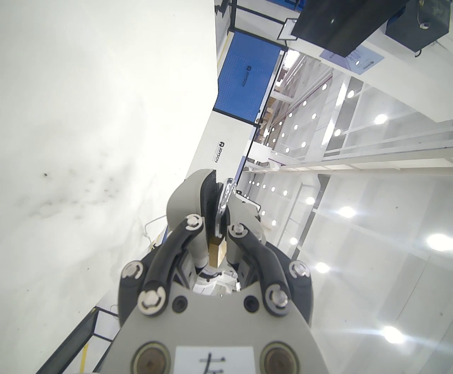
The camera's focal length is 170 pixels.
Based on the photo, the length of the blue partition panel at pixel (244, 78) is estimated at 136.7 cm.
